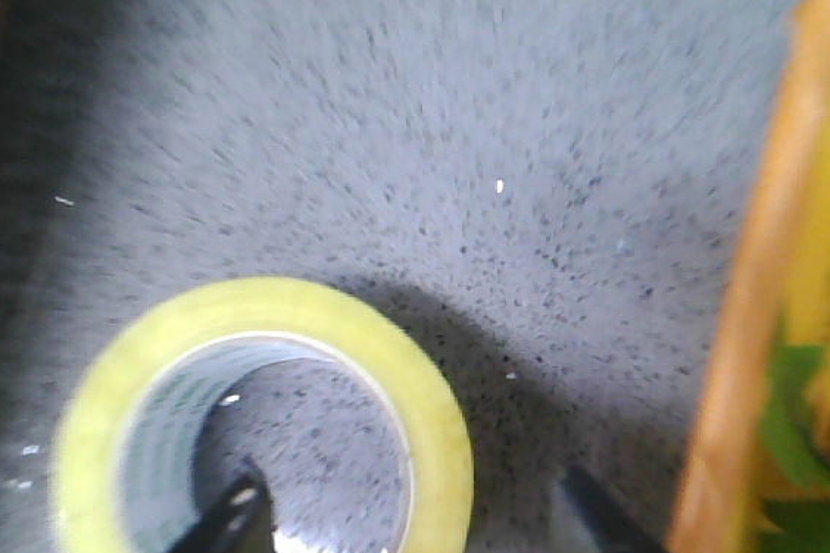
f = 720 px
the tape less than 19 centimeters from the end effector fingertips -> Yes
